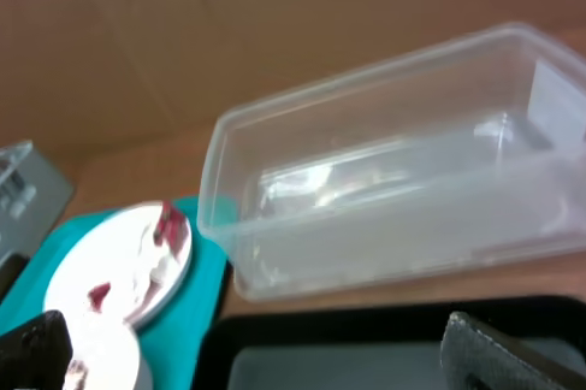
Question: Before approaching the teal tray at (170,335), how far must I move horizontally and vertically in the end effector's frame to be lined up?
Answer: left: 0.083 m / down: 0.214 m

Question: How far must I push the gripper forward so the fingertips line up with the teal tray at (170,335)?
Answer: about 0.213 m

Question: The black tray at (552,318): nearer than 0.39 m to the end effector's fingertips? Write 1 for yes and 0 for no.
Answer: 1

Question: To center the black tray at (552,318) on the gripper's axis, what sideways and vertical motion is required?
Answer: right: 0.194 m / down: 0.110 m

